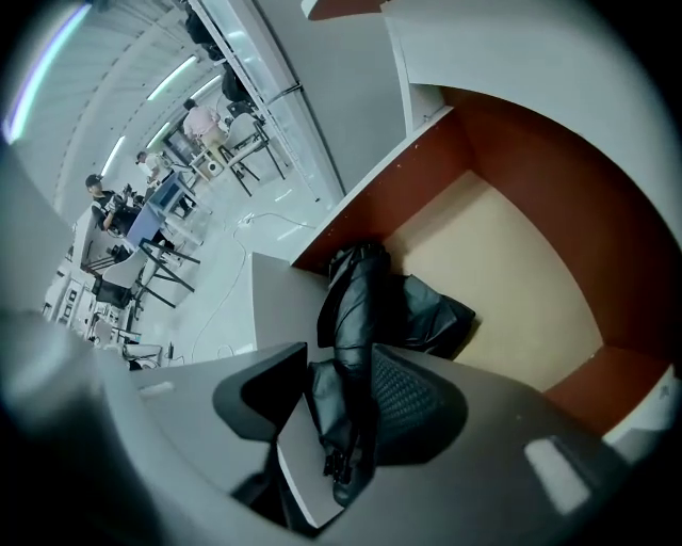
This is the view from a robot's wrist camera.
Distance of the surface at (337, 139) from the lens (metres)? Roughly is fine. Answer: around 0.41 m
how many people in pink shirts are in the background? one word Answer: one
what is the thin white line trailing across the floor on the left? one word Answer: cable
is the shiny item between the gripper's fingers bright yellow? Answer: no, it's black
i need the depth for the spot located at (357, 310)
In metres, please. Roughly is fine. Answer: around 0.15 m
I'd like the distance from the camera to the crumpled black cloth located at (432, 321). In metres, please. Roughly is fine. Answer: around 0.14 m
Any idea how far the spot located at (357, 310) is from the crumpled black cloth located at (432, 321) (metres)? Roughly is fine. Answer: around 0.07 m
